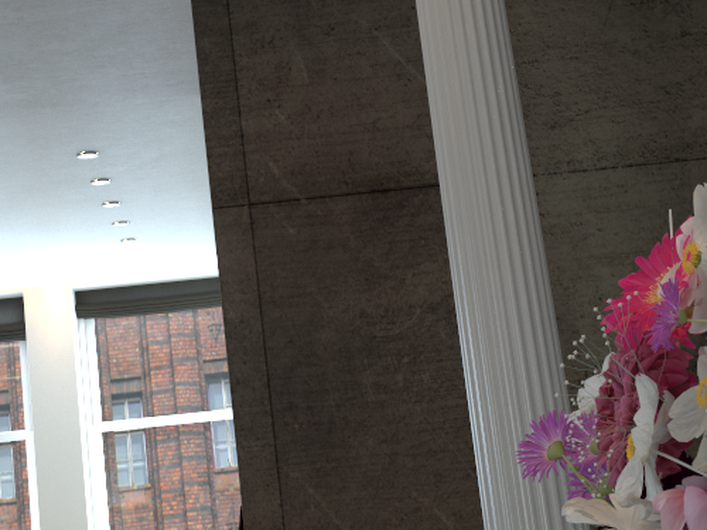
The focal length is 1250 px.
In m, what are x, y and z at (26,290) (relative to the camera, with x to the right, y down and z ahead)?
(-2.75, 0.22, 10.33)

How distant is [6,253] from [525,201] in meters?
6.98

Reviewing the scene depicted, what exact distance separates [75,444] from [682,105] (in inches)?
297

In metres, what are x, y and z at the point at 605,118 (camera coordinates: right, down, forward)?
(0.69, -0.41, 3.57)

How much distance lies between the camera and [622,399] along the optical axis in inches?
25.8

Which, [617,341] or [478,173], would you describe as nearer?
[617,341]

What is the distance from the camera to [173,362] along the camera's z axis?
422 inches

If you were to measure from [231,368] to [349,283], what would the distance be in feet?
1.30

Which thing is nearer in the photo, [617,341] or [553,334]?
[617,341]

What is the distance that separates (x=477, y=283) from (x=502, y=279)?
0.04 metres

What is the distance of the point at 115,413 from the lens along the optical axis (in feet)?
34.8

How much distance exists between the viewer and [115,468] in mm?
10492

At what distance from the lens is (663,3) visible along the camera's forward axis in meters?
3.64

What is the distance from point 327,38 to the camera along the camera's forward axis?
354cm

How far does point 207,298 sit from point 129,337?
76cm

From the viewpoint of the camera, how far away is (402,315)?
3431 millimetres

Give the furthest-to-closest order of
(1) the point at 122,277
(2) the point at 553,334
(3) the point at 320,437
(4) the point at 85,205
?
(1) the point at 122,277 → (4) the point at 85,205 → (3) the point at 320,437 → (2) the point at 553,334

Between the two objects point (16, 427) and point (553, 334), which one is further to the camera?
point (16, 427)

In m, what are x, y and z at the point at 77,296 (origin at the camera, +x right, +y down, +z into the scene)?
(-2.38, 0.27, 10.66)

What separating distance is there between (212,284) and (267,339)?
7.45 metres

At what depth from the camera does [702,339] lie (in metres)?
3.49

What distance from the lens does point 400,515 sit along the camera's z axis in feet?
11.0

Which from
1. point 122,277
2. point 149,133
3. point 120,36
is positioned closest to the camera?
point 120,36
